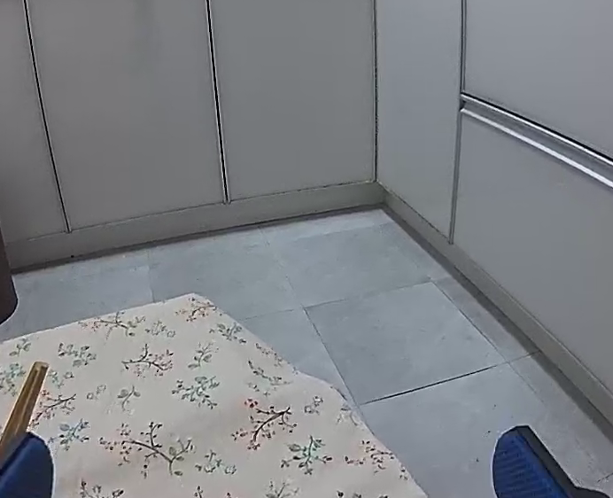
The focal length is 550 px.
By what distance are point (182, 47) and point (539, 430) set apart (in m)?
1.054

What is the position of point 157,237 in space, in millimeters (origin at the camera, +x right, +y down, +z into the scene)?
(-377, -30, 1350)

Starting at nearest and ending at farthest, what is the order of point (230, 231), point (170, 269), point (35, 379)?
point (35, 379)
point (170, 269)
point (230, 231)

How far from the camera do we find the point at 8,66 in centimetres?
103.6

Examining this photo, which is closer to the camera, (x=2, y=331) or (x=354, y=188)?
(x=2, y=331)

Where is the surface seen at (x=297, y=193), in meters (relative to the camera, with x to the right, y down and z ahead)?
(-0.024, -0.144, 1.419)

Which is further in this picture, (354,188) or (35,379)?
(354,188)

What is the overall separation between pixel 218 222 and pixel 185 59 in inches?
16.78

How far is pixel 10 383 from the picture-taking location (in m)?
0.507

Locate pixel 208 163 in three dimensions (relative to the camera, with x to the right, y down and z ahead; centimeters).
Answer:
(-23.6, -20.9, 130.4)

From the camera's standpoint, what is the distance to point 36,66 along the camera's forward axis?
1.061 metres

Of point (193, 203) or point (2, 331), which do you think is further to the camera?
point (193, 203)

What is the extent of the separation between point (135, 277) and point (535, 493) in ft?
3.998

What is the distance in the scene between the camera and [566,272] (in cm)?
79.1

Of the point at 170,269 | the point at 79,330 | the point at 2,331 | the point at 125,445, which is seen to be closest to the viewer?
the point at 125,445

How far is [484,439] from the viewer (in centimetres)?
77.5

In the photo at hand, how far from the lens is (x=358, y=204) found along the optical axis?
58.49 inches

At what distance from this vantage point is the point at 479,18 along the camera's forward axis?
2.858 feet

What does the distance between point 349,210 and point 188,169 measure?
45.8cm

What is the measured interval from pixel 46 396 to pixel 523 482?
1.691 feet

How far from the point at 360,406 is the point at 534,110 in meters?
0.551

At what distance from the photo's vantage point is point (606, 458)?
0.710 meters

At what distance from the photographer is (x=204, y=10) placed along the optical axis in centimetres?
113.1
